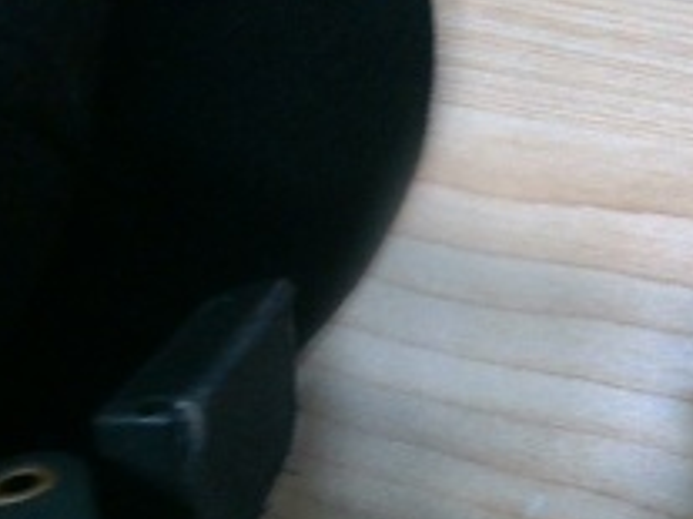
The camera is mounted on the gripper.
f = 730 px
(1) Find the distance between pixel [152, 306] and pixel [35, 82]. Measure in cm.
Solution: It comes to 3.6 centimetres.
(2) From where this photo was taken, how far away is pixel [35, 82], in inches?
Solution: About 4.5 inches.
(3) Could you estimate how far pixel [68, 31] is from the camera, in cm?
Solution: Close to 11.9 centimetres.
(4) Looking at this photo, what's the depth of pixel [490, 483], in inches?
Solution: Maybe 4.2 inches.
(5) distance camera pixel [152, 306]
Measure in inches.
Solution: The depth is 4.5 inches.
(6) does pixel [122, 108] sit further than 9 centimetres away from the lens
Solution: yes
